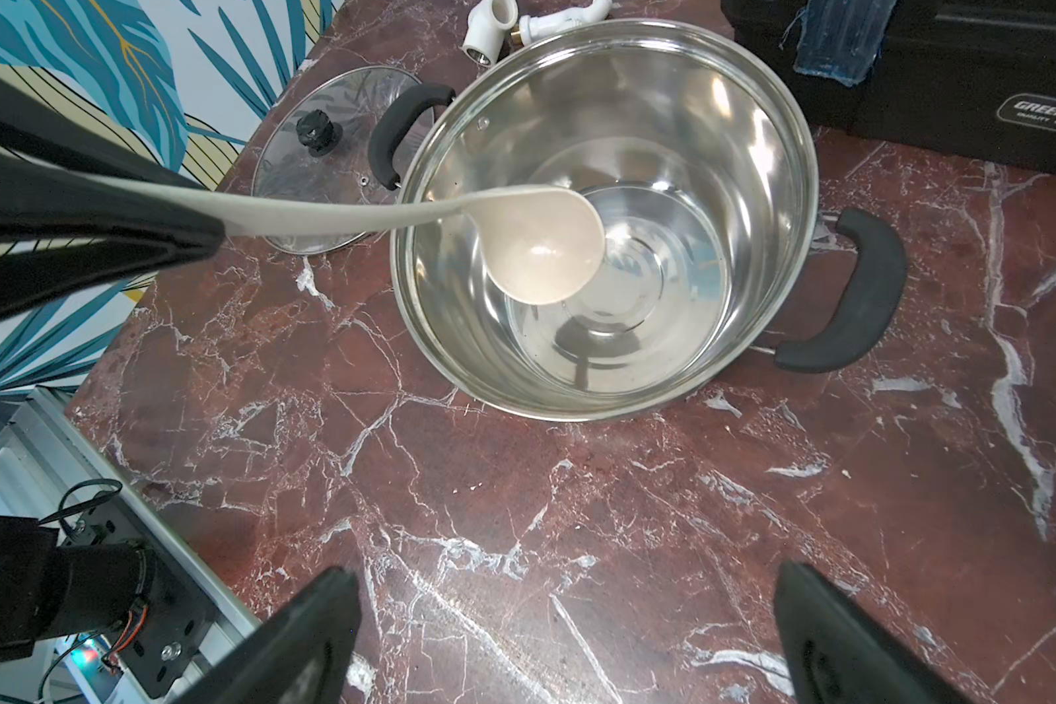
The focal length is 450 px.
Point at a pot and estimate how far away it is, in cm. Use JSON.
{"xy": [635, 111], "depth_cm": 33.5}
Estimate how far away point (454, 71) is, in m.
0.52
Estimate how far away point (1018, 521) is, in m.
0.26
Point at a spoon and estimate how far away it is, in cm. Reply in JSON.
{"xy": [539, 224], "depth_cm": 29.3}
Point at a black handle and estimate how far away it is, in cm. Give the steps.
Position in the image: (856, 329)
Edges: (815, 372), (887, 223)
Apparent size = √((887 - 815)² + (372 - 223)²) = 165 px
Real size ≈ 7.6 cm
Distance = focal length × real size / apparent size = 450 × 7.6 / 165 = 20.7 cm
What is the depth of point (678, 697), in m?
0.28
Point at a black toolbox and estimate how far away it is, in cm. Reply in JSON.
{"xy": [1041, 65], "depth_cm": 24.9}
